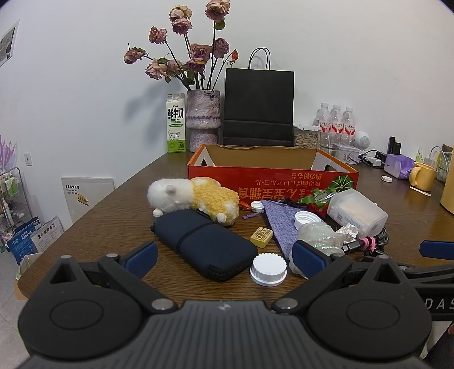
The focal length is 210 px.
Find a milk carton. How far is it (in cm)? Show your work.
Location: (176, 125)
Opposite edges: (166, 123), (185, 123)
Apparent size = 185 − 166 = 19 px
Real size ≈ 7.2 cm
Depth = focal length × real size / apparent size = 210 × 7.2 / 19 = 79.6 cm
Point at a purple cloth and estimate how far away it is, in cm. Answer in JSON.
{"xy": [281, 224], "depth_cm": 30.1}
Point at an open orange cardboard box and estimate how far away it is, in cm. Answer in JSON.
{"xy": [255, 179], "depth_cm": 36.4}
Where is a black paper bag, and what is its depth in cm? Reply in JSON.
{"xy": [258, 108], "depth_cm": 71.7}
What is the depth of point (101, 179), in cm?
98.4
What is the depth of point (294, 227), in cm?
30.1
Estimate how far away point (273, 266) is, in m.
0.214
